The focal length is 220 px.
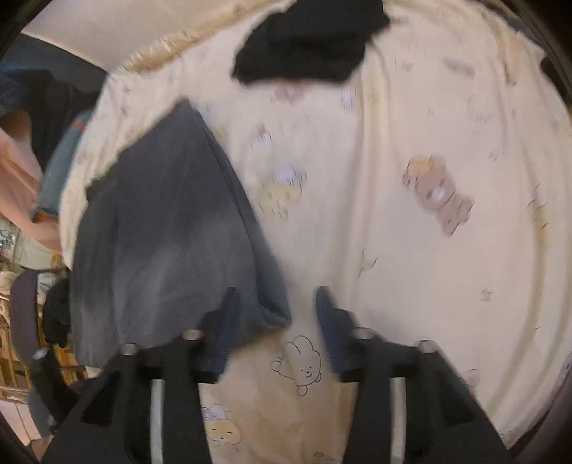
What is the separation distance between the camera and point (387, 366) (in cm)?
6.1

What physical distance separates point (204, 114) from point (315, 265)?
1.076 feet

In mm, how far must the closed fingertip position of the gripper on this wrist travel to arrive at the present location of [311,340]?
47

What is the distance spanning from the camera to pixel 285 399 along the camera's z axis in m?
0.13

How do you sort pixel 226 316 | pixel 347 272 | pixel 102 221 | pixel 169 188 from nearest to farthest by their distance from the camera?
1. pixel 226 316
2. pixel 347 272
3. pixel 169 188
4. pixel 102 221

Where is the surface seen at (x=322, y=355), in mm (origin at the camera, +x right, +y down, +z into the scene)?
(31, 83, 137)

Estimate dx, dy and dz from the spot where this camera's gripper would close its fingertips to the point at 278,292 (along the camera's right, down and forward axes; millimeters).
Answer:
(-1, 8, 45)

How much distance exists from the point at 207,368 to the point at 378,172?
18.2 centimetres

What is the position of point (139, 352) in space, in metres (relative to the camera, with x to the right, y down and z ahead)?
(-0.057, 0.048, 0.068)

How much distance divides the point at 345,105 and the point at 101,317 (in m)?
0.50

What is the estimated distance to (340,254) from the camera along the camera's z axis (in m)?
0.17

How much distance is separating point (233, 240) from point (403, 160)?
0.555ft

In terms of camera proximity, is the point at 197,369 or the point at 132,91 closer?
the point at 197,369

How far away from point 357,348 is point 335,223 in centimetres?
12.1

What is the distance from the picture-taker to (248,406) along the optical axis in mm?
144

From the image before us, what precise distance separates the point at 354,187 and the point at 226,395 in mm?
218

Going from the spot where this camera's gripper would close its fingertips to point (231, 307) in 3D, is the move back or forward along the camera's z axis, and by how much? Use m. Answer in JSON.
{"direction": "back", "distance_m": 0.023}

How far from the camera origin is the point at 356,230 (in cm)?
16.9

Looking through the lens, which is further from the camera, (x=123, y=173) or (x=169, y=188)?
(x=123, y=173)

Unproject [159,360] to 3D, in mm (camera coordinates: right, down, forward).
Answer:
(-46, 48, 66)

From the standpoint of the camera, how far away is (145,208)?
29.7cm

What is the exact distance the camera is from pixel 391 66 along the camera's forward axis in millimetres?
189

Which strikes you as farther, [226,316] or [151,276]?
[151,276]

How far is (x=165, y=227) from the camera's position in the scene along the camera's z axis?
26.5 centimetres

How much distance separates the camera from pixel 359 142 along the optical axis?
0.18 metres

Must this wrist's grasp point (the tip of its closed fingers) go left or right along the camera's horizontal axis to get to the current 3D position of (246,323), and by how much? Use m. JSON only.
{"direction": "left", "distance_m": 0.027}

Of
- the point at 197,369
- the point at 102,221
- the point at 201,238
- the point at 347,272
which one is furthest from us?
the point at 102,221
